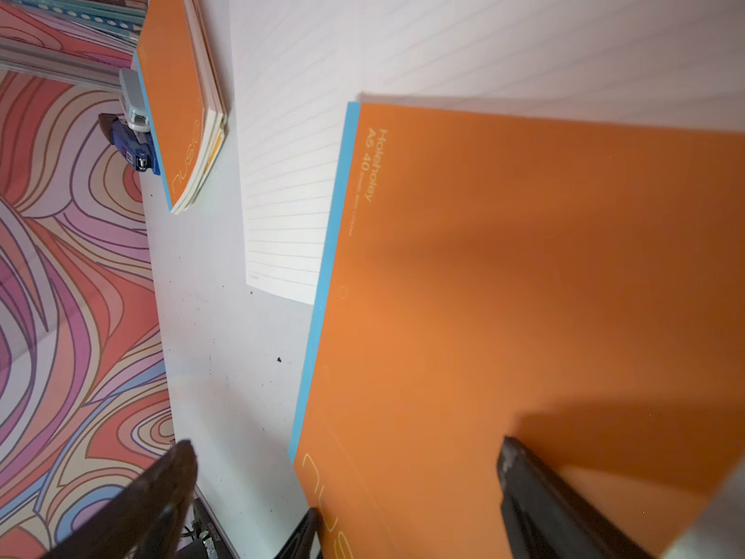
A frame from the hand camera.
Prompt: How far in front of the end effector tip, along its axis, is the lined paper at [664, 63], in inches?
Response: 1.0 in

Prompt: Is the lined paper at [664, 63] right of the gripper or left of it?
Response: right

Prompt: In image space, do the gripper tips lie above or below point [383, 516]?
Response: above

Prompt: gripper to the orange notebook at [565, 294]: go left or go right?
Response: right

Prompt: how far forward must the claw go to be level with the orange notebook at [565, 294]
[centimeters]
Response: 1.6 cm

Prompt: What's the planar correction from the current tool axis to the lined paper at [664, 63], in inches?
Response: right 2.9 in; up 3.8 in

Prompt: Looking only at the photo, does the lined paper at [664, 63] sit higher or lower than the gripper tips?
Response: higher

